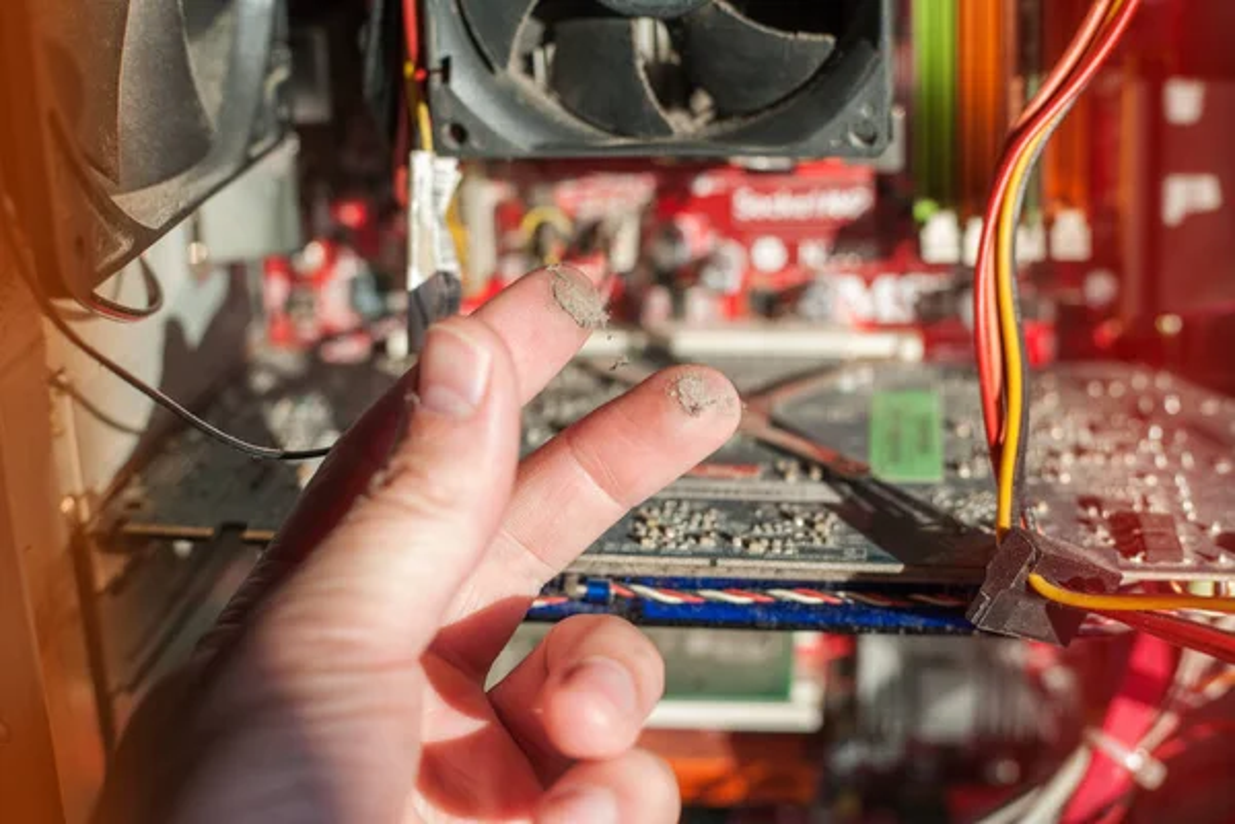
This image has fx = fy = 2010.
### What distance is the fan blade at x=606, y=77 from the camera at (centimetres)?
39.4 centimetres

